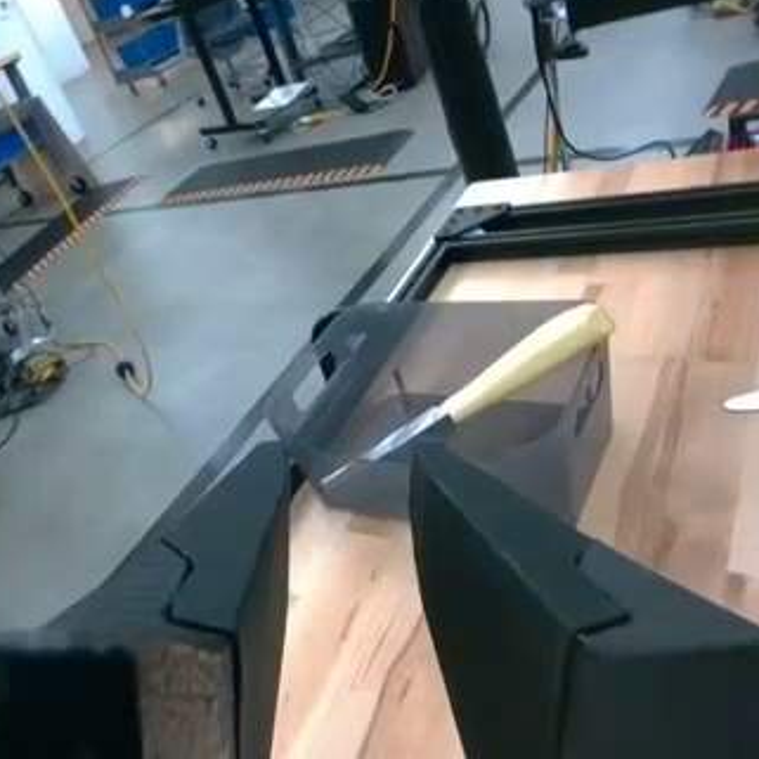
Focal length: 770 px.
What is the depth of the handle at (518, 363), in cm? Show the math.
Real size ≈ 11.2 cm
Opposite edges: (442, 409), (605, 312)
Size in the image = √((605 - 442)² + (409 - 312)²) = 190 px
Distance = focal length × real size / size in the image = 770 × 11.2 / 190 = 45.4 cm
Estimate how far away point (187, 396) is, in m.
2.512
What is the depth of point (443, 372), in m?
0.573
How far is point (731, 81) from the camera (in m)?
2.959
